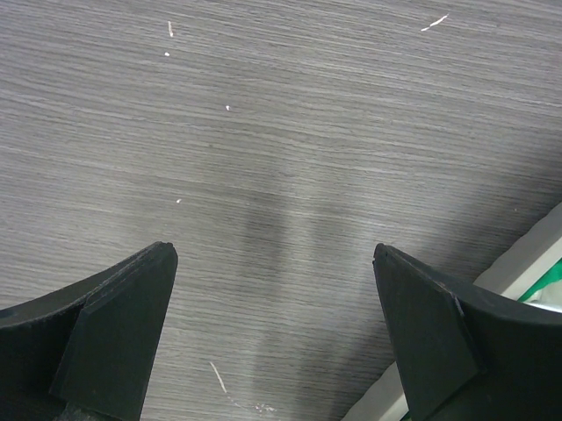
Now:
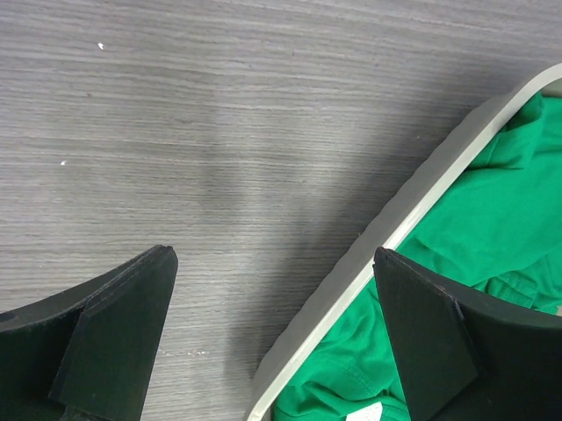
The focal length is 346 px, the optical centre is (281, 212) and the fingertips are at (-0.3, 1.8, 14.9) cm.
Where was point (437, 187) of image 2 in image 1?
[545, 257]
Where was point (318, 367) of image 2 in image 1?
out of view
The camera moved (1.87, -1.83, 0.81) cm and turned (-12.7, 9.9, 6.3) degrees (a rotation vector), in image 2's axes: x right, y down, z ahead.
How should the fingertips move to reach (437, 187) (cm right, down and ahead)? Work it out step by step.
Same point in image 1: (545, 257)
Lens distortion: small
Corrected for the turn = (545, 257) rotated by (12.7, -9.9, -6.3) degrees = (461, 156)
Shift in y = 156 - 187 = -31 px
Pixels from centre = 156 - 212 = -56 px
Depth = (focal length * move down - pixels from centre * move ahead) / shift = (346 * (-1.83) - (-56) * 0.81) / (-31) = (-633.18 - (-45.36)) / (-31) = -587.82 / (-31) = 19.0 cm
Right of the camera = (x - centre x) * depth / focal length = (437 - 281) * 19.0 / 346 = 8.6 cm
Down from the camera = (y - centre y) * depth / focal length = (187 - 212) * 19.0 / 346 = -1.4 cm
Offset = (right, down, depth) - fingertips = (8.6, -1.4, 19.0) - (-0.3, 1.8, 14.9) = (8.9, -3.2, 4.1) cm
Between the fingers? no
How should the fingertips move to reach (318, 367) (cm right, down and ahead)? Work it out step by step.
Same point in image 1: out of view, so can't triangulate
Depth ≈ 25.2 cm
Right of the camera = (x - centre x) * depth / focal length = (318 - 281) * 25.2 / 346 = 2.7 cm
Down from the camera = (y - centre y) * depth / focal length = (367 - 212) * 25.2 / 346 = 11.3 cm
Offset = (right, down, depth) - fingertips = (2.7, 11.3, 25.2) - (-0.3, 1.8, 14.9) = (3.0, 9.5, 10.3) cm
Between the fingers? no
